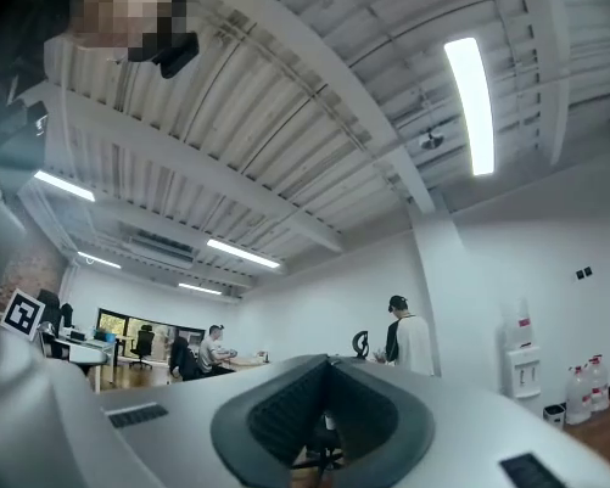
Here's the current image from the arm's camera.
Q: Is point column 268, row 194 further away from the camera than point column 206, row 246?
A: no
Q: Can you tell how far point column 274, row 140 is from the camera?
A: 5.8 feet
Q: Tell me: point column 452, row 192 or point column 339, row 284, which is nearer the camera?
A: point column 452, row 192
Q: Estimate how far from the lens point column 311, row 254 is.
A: 12.0 feet
